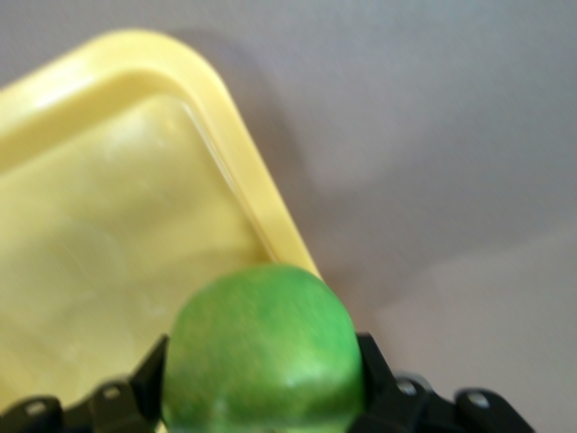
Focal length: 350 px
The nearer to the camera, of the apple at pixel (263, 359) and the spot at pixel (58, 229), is the apple at pixel (263, 359).
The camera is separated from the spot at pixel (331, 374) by 11.3 centimetres.
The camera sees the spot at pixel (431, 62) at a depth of 16.6 centimetres.
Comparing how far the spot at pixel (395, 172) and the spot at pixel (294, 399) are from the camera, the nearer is the spot at pixel (294, 399).
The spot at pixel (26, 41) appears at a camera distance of 15.6 centimetres.
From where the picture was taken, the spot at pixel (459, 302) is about 22.3 centimetres away.
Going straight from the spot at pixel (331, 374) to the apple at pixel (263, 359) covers 2.3 centimetres.
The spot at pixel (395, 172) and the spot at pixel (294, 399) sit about 12.6 centimetres from each other.
